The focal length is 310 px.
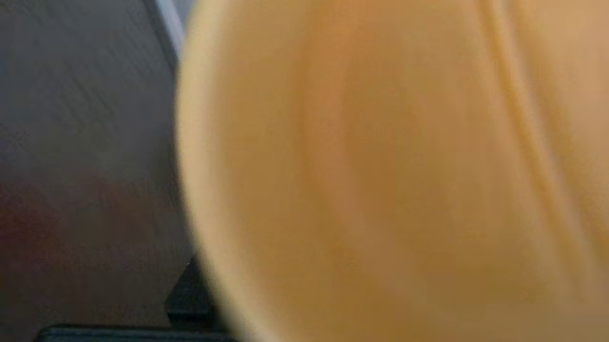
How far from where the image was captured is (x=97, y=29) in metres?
0.20

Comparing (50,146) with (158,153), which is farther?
(158,153)

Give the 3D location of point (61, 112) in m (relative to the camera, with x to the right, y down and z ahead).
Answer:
(-0.131, -0.033, 0.165)

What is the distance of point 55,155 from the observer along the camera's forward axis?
157mm

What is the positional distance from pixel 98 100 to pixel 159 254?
0.11 m

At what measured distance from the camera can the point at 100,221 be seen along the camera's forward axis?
175mm

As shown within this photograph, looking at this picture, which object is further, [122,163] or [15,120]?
[122,163]

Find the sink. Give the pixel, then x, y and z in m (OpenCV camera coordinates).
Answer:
(86, 143), at (-0.125, -0.018, 0.176)

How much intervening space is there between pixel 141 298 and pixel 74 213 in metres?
0.07

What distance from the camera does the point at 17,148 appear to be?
0.460ft

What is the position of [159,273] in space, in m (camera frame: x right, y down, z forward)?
(-0.100, 0.068, 0.212)

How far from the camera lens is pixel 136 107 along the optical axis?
0.22 metres

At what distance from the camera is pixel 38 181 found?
0.15 metres

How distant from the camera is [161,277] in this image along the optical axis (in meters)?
0.21

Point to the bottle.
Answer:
(380, 180)

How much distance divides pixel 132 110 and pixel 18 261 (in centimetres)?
11.9

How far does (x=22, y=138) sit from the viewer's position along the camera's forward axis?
5.63 inches

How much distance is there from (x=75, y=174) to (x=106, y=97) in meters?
0.06
